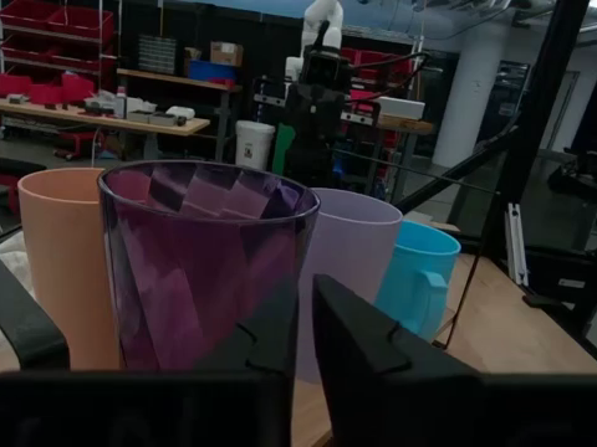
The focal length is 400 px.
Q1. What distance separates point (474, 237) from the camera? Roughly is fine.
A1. It's 0.8 m away.

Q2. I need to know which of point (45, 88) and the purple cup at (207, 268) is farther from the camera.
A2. That would be point (45, 88).

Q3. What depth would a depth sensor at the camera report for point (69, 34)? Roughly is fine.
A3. 4.4 m from the camera.

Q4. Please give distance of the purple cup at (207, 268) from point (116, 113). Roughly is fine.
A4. It comes to 2.5 m.

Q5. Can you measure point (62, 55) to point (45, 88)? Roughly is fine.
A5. Roughly 2.6 m in a straight line.

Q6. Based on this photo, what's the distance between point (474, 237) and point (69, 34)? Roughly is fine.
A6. They're about 5.1 m apart.

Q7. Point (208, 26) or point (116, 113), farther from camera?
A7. Farther: point (208, 26)

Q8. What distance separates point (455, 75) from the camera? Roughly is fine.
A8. I'd estimate 5.0 m.

